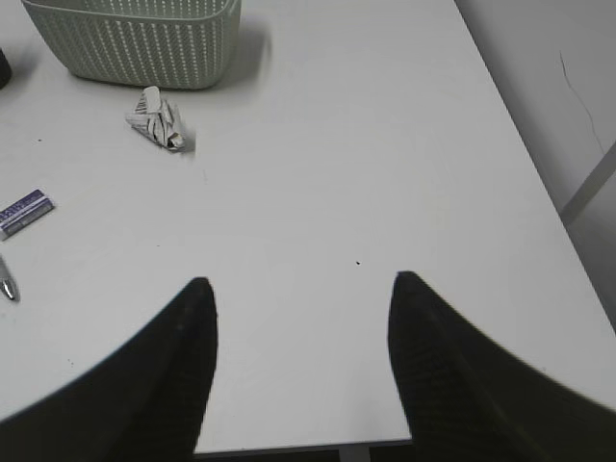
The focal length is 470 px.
TCP to the basket @ 145,43, side/vertical/depth components? Answer: The fingertips need to go 144 mm to the left, 33 mm up and 381 mm forward.
How far are the pincers' tips from the waste paper @ 156,119? Answer: 386 mm in a straight line.
